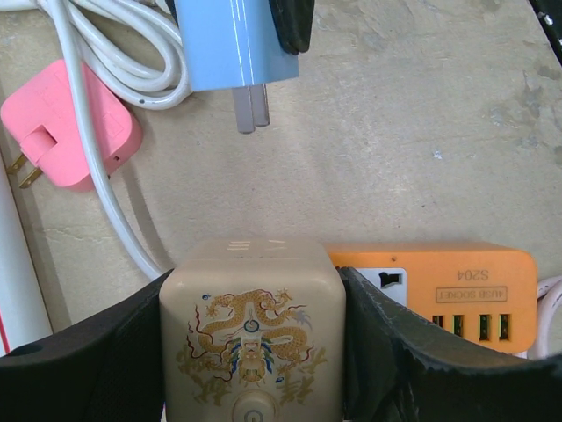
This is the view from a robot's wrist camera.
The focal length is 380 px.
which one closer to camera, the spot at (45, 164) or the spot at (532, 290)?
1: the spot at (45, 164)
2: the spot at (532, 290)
2
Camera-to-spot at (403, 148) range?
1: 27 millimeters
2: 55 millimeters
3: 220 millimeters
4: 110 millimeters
3
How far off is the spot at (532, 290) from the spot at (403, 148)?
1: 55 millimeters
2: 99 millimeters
2
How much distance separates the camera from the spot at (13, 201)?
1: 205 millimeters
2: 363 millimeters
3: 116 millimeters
1
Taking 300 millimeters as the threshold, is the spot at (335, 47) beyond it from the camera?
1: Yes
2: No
2
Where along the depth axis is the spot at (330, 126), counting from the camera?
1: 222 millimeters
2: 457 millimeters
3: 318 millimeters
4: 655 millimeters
1
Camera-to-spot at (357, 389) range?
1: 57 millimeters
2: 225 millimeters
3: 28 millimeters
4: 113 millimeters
4
